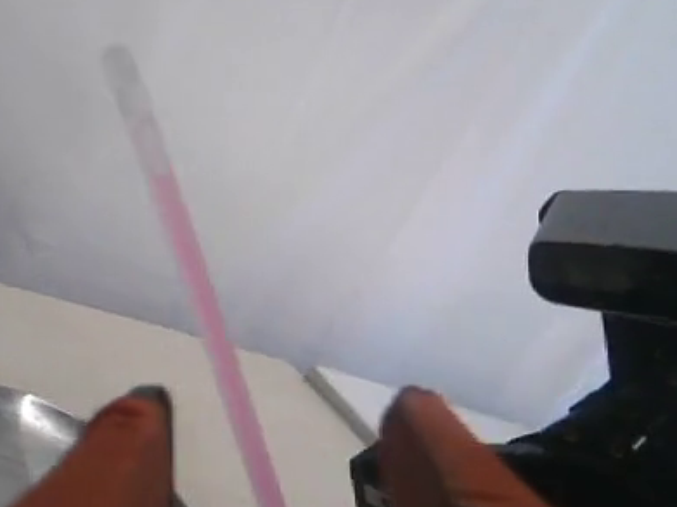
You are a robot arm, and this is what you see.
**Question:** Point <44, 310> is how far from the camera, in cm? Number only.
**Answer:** 79.4

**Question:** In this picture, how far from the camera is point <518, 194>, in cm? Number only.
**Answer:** 135.4

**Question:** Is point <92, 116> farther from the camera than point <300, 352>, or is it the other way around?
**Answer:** point <300, 352>

